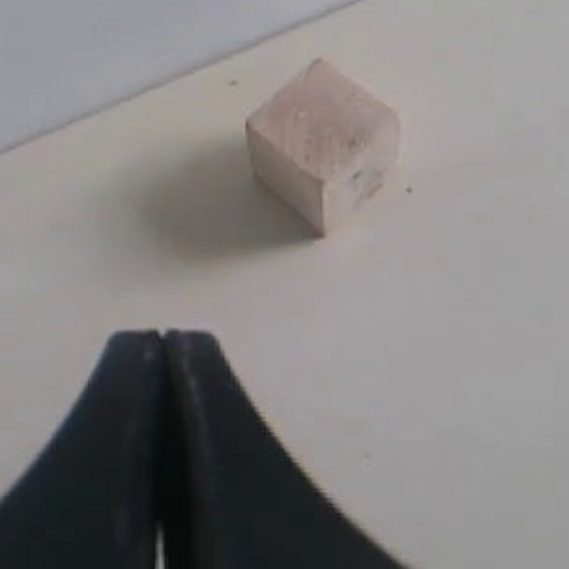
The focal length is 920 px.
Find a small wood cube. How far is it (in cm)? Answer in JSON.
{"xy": [324, 135], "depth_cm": 32.2}
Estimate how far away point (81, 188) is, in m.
0.37
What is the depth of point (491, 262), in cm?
32.7
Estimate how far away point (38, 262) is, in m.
0.36
